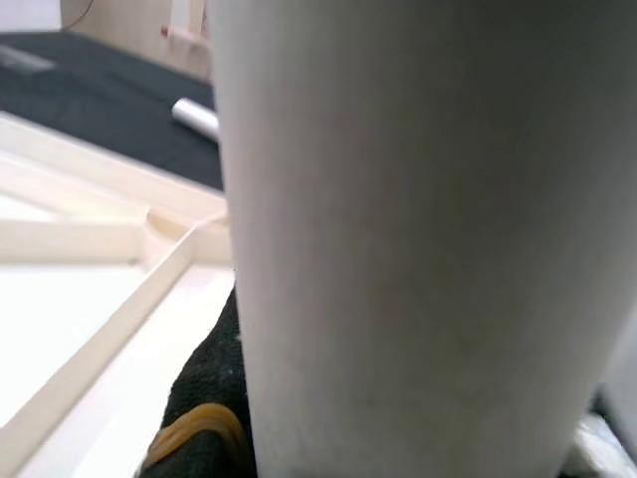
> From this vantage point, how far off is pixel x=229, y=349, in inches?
It's roughly 2.8 in from the lens.
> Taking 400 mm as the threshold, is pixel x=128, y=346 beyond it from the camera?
No
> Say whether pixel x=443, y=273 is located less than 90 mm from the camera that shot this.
Yes
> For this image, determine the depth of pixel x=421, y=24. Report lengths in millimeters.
Close to 36 mm.
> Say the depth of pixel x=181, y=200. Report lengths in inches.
About 12.6 in from the camera.
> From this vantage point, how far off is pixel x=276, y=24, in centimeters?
About 4.1 cm.
